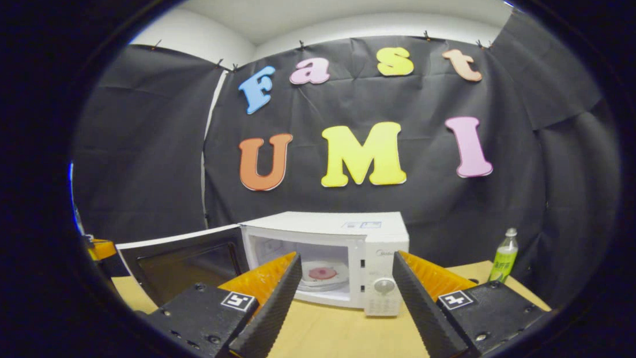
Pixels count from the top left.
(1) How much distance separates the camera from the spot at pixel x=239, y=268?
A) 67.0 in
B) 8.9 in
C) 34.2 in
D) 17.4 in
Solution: D
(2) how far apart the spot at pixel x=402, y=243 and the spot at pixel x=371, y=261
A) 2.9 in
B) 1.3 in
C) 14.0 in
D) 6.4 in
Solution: A
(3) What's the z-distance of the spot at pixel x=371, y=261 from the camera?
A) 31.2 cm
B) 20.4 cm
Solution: A
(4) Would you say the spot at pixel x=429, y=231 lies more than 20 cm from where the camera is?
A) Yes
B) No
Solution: A
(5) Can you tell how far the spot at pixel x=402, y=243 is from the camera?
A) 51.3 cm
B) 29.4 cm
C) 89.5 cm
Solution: B
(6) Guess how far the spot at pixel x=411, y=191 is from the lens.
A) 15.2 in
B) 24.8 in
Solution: B
